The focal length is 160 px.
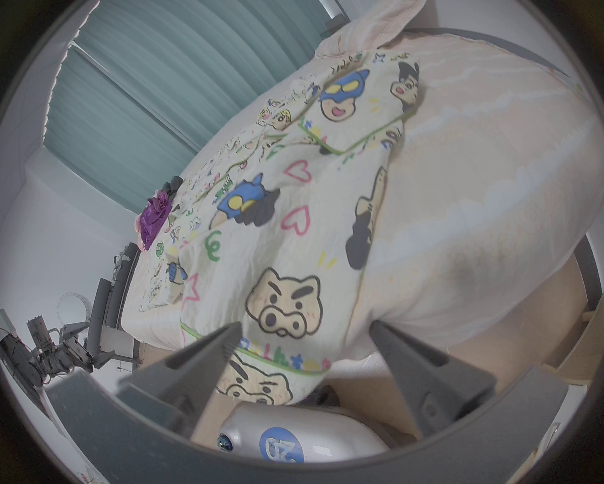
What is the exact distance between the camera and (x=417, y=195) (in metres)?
0.07

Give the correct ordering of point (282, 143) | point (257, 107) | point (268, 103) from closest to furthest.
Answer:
point (282, 143), point (268, 103), point (257, 107)

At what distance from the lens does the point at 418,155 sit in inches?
3.15

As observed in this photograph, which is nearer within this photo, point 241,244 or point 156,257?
point 241,244

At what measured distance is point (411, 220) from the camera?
2.76 inches

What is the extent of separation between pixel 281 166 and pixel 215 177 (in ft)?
0.75

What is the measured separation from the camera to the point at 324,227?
91 mm

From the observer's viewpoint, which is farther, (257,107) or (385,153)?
(257,107)

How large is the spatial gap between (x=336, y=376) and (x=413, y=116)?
1.863ft

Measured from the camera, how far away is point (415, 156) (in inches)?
3.19

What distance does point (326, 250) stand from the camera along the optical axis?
0.09 meters

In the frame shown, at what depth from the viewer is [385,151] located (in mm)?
86

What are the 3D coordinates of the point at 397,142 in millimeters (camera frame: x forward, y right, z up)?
(92, 67, 68)

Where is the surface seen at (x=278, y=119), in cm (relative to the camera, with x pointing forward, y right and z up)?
(19.4, -3.1, 17.0)

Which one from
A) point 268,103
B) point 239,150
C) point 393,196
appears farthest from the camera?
point 268,103

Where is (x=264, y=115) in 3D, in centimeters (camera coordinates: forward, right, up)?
(32.3, -8.9, 30.0)

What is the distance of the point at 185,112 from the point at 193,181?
54.34 inches

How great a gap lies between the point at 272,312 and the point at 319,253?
0.04 meters

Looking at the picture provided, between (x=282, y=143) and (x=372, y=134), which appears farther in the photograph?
(x=282, y=143)

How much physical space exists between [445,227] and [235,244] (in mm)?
117

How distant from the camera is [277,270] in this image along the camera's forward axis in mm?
93

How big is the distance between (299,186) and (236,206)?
47 millimetres

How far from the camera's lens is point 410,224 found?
0.07 m
